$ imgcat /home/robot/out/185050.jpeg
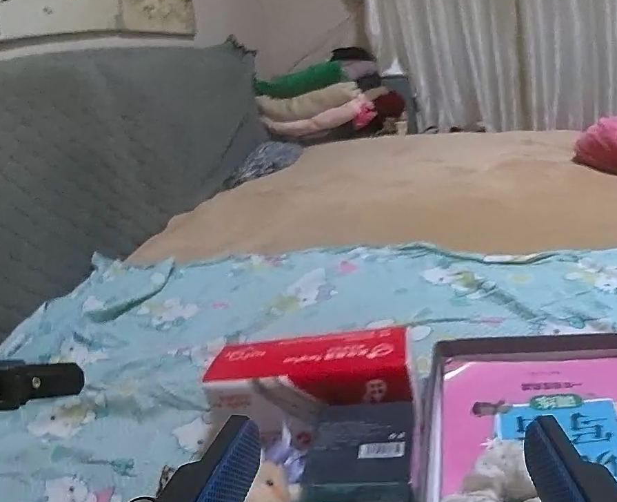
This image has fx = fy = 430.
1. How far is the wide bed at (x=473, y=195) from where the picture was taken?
903 mm
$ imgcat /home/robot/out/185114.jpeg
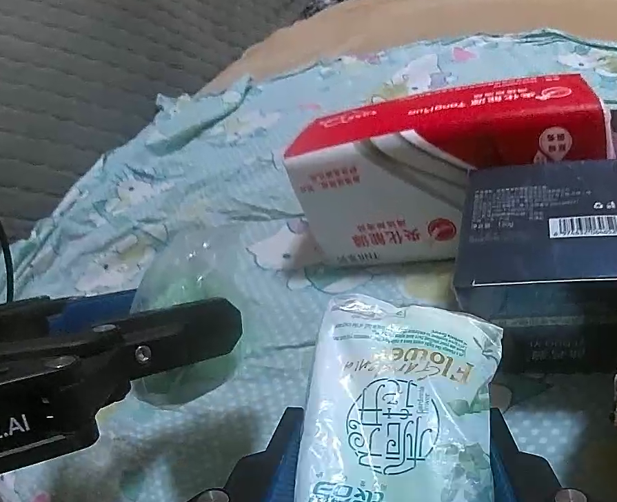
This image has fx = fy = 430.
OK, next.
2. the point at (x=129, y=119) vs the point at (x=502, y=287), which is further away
the point at (x=129, y=119)
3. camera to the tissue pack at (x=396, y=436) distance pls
93 mm
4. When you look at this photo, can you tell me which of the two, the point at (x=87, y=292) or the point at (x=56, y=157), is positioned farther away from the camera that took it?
the point at (x=56, y=157)
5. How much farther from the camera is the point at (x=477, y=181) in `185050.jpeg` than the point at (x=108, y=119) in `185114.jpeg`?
261 mm
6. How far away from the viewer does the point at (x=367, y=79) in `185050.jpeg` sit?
2411 mm
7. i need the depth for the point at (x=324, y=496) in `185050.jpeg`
248 mm
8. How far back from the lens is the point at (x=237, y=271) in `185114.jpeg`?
318 mm
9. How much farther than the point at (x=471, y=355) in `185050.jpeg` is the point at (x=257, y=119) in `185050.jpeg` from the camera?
1538 mm
